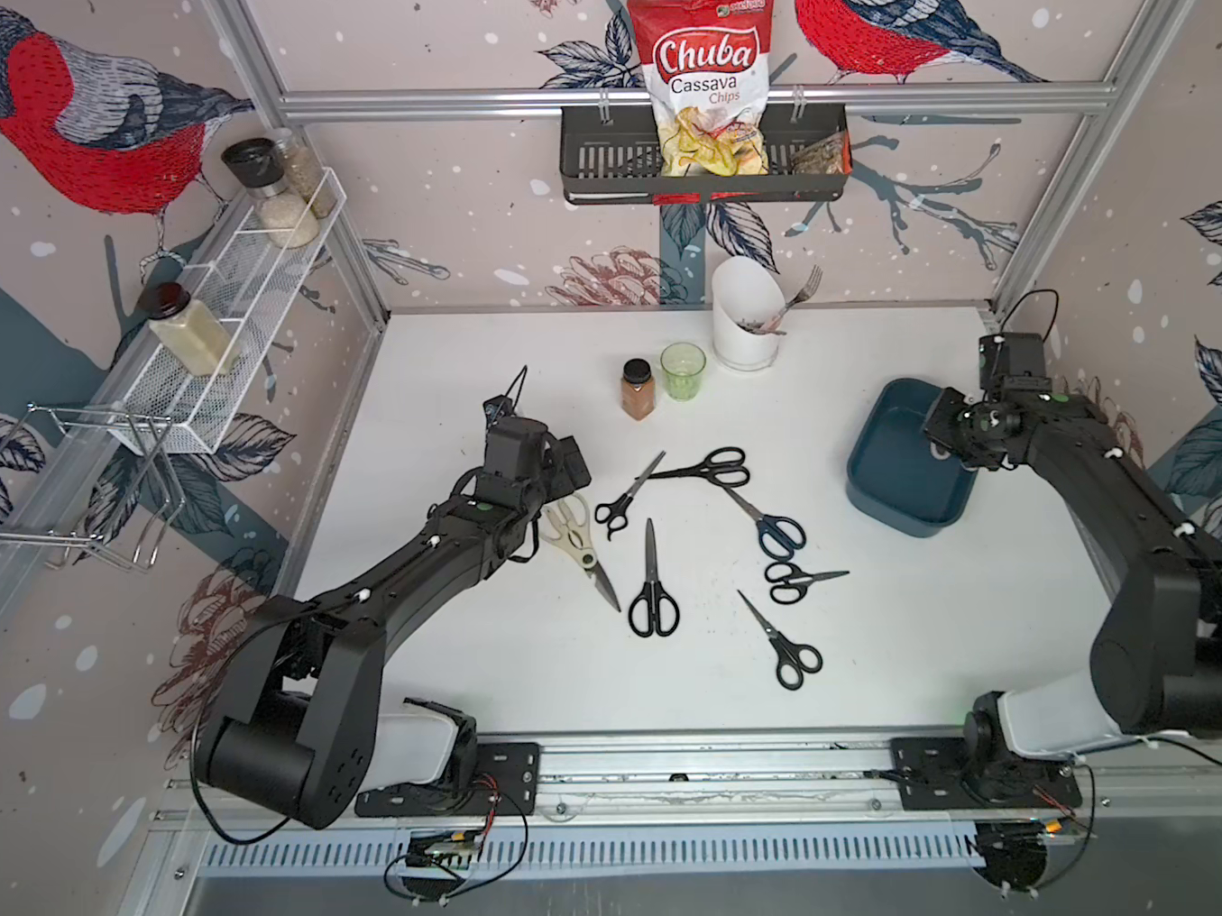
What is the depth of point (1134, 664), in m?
0.45
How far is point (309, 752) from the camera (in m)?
0.42
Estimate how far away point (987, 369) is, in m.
0.72
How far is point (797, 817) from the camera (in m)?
0.73
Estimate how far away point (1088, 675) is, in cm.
49.8
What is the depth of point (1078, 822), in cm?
70.2
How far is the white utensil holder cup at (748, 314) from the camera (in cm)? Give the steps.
Real size ≈ 19.0 cm
Opposite edges: (748, 258), (748, 370)
Size in the image = 370 − 258 = 112 px
Focal length ≈ 660 px
Depth = focal length × real size ÷ size in the image = 660 × 19.0 ÷ 112 = 112.0 cm
